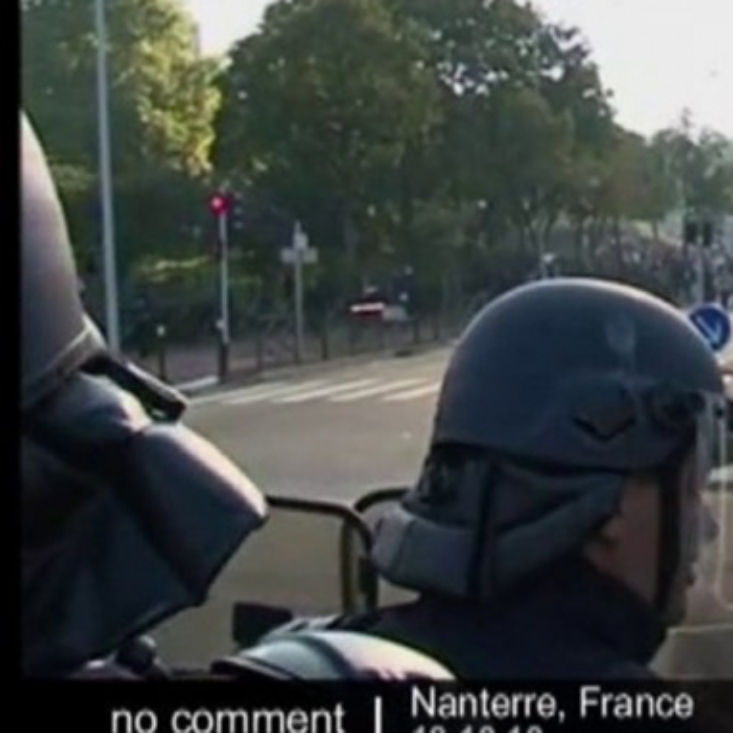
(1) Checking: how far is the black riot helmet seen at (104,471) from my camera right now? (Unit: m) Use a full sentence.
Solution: The black riot helmet seen at (104,471) has a depth from the camera of 3.38 meters.
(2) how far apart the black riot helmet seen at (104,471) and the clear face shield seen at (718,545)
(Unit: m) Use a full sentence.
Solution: The distance from the black riot helmet seen at (104,471) to the clear face shield seen at (718,545) is 0.60 meters.
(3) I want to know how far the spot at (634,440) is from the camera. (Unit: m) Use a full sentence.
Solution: Looking through the camera, the spot at (634,440) is about 3.46 meters away.
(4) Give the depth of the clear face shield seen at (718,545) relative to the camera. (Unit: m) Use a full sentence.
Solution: Along the camera's viewing axis, the clear face shield seen at (718,545) is 3.68 meters out.
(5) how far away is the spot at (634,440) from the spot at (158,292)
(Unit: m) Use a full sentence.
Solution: Taking depth into account, the spot at (158,292) and the spot at (634,440) are 0.64 meters apart.
